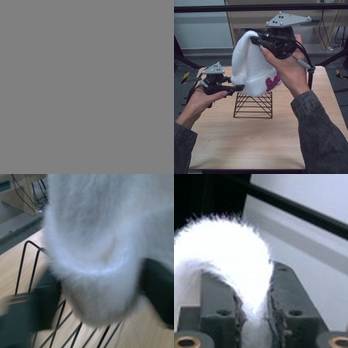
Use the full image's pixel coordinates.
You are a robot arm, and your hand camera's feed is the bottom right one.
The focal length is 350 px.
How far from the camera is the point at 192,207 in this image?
5.012 feet

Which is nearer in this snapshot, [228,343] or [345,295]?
[228,343]

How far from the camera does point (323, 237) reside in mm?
1543

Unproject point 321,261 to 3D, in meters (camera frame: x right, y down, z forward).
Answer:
(0.258, 0.004, 1.584)

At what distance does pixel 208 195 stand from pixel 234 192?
0.113 meters

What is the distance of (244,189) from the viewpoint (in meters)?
1.365

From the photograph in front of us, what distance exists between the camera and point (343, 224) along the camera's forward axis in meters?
1.151

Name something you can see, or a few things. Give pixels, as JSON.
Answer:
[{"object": "hat", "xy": [219, 245]}]

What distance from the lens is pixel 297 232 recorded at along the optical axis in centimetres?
162.2

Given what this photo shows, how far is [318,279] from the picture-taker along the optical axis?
5.311ft

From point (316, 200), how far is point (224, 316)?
1436 millimetres

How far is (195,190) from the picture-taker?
147.1 centimetres

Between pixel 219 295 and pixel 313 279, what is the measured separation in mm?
1567

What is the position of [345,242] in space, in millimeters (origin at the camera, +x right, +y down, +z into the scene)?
(337, -75, 1483)

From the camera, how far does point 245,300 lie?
0.096m

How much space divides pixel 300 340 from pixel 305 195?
1.464 metres
